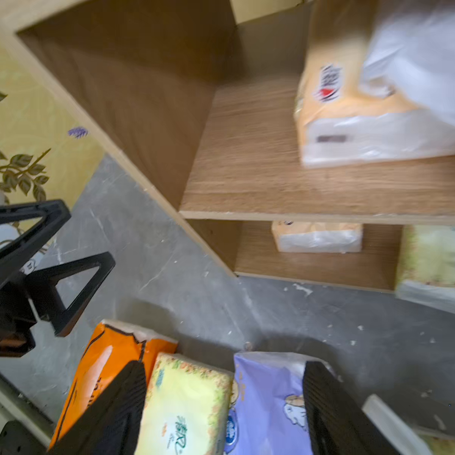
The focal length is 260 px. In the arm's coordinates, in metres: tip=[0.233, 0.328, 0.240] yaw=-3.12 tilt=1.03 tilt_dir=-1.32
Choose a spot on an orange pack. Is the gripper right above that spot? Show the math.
Orange pack: pixel (122, 342)
Spot straight below the gripper: (289, 384)
Offset right in the picture ≈ -0.186 m
Offset up in the picture ≈ 0.038 m
Picture right, in the arm's axes = (cos(yaw), sin(yaw)) = (cos(-3.12), sin(-3.12)) = (-1.000, -0.022)
Picture up, in the arm's axes = (-sin(yaw), cos(yaw)) = (0.022, -1.000)
Move = offset right · picture right + offset up · picture up = -0.186 · (-1.000, -0.022) + 0.038 · (0.022, -1.000) = (0.187, -0.034) m
Goal = tip + move = (0.233, 0.328) + (0.187, -0.034) = (0.420, 0.294) m
Distance to move = √(0.187² + (-0.034)²) = 0.190 m
Lined up (within 0.02 m)? 0.190 ≥ 0.02, so no
